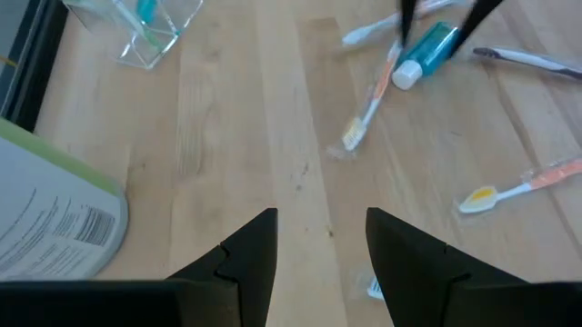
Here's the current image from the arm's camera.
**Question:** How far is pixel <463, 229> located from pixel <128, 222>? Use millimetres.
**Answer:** 291 mm

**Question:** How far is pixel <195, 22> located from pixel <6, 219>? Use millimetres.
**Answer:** 295 mm

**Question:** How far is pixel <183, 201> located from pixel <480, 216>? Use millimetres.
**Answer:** 260 mm

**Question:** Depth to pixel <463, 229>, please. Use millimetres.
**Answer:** 242 mm

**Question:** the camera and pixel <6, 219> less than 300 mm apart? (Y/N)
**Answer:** Y

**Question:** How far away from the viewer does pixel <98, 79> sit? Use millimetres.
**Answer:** 340 mm

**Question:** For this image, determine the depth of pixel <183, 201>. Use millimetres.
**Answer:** 271 mm

